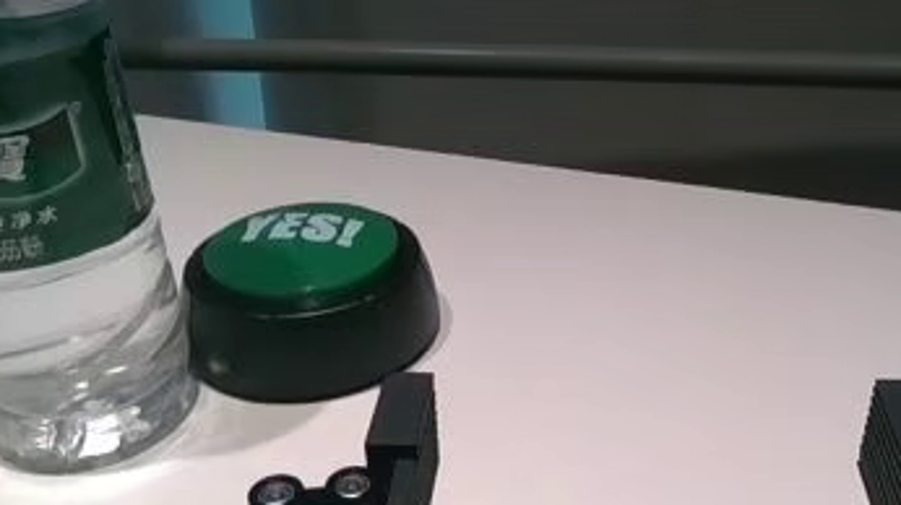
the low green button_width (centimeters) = 7.8
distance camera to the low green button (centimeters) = 31.5
